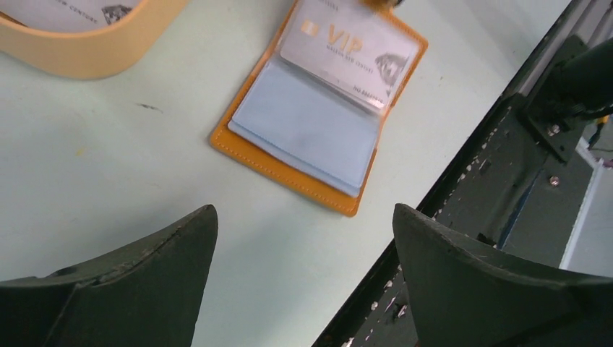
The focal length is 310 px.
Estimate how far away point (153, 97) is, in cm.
18.6
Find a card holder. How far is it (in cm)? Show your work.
Pixel: (294, 130)
Edge pixels: (252, 71), (376, 149)
Size in the image = √((376 - 252)² + (149 - 71)²) = 146 px
Physical size ≈ 10.2 cm
Distance = focal length · physical size / size in the image = 310 · 10.2 / 146 = 21.7 cm
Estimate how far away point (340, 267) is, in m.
0.199
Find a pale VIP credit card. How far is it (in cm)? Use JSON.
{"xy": [341, 43], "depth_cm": 23.1}
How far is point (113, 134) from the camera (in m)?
0.172
